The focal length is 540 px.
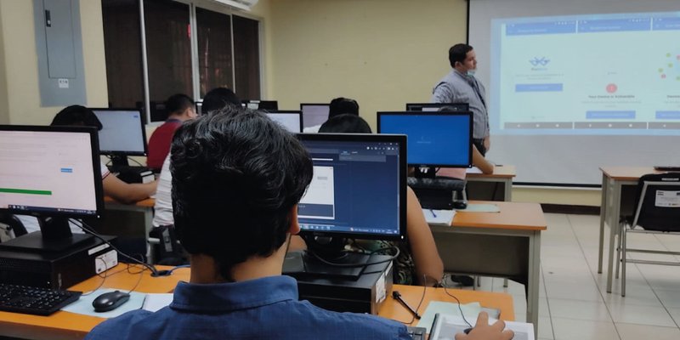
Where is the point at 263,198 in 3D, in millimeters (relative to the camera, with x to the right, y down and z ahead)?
(-113, 42, 795)

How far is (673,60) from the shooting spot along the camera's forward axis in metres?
5.53

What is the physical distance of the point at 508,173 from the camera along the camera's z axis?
398 centimetres

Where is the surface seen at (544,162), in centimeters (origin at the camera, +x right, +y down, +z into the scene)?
(228, -8, 604)

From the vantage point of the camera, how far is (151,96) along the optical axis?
5.21m

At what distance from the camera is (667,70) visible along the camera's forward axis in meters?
5.55

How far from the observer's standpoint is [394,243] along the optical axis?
2.21 m

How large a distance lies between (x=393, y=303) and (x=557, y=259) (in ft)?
10.3

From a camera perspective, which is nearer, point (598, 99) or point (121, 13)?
point (121, 13)

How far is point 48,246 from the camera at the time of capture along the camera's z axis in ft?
6.30

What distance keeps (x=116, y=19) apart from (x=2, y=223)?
2.73m

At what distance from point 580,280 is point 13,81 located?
161 inches

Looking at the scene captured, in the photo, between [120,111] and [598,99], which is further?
[598,99]

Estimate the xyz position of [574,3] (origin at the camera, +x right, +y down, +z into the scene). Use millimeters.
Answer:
(2483, -1762, 5754)

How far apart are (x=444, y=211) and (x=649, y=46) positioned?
4083 millimetres

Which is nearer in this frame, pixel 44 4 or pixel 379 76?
pixel 44 4

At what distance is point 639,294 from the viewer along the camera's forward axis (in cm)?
364

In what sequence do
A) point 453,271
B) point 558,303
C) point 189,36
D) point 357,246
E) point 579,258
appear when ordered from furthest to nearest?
point 189,36 → point 579,258 → point 558,303 → point 453,271 → point 357,246

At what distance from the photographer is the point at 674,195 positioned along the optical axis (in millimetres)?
3432

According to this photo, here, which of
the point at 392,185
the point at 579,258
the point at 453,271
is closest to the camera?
the point at 392,185

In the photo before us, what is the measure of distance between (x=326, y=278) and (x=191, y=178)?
87 cm

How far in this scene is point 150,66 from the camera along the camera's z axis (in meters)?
5.16

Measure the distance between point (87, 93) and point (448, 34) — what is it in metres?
3.96
